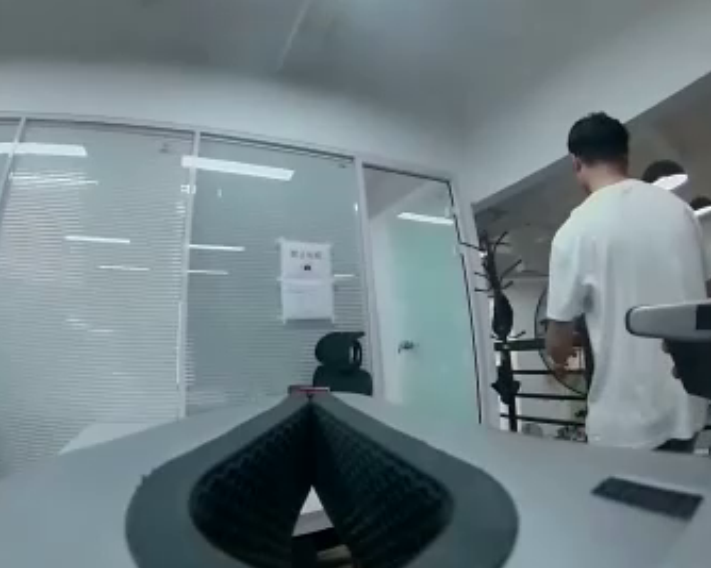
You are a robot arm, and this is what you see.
Operator: From the camera's viewpoint, is the surface at [303, 228] closer in than the surface at [401, 128]?
Options: No | Yes
Robot: Yes
Operator: Identify whichever of the surface at [454, 241] and the surface at [160, 262] lies farther from the camera.
Options: the surface at [160, 262] | the surface at [454, 241]
Robot: the surface at [454, 241]
Operator: What's the 3D distance the surface at [401, 128] to the surface at [160, 262]?
Options: 24.8 feet | 12.8 feet | 6.6 feet
Robot: 6.6 feet
Operator: How far apart are the surface at [299, 141] and the surface at [101, 379] in real space, point to point?
Options: 36.2 feet | 10.7 feet | 19.7 feet | 5.8 feet
Robot: 5.8 feet
Operator: Checking: how far is the surface at [262, 103] from my camera right now?
Options: 13.3 feet | 1.3 feet | 2.8 feet | 6.1 feet
Robot: 6.1 feet
